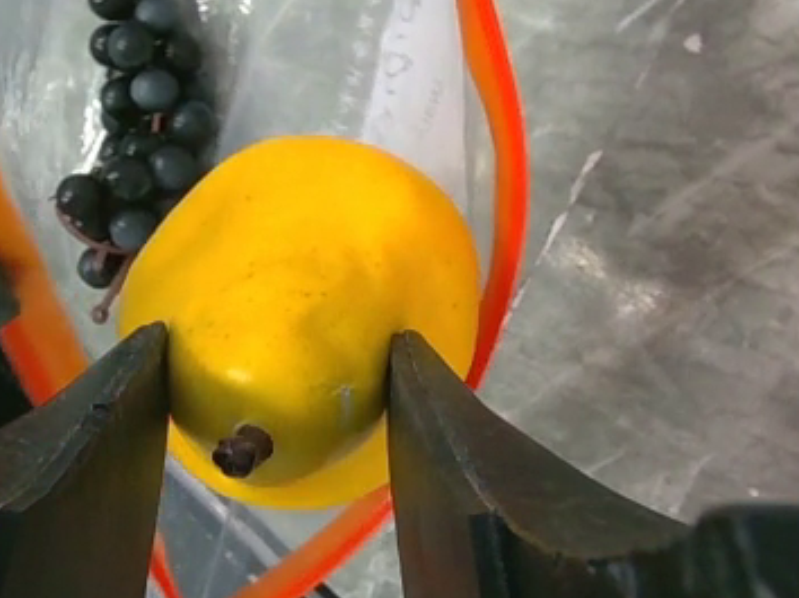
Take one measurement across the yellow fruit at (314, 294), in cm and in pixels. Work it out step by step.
True span ≈ 6.7 cm
Endpoints: (190, 469), (406, 166)
Span in pixels = √((406 − 190)² + (469 − 166)²) = 372 px
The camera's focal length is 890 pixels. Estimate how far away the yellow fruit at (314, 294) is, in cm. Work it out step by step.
Distance from the camera = focal length × true span / span in pixels = 890 × 6.7 / 372 = 16.0 cm
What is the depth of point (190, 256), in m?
0.153
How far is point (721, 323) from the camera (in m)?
0.267
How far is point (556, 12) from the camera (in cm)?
28.6
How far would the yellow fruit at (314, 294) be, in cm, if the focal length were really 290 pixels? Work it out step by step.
Distance from the camera = focal length × true span / span in pixels = 290 × 6.7 / 372 = 5.2 cm
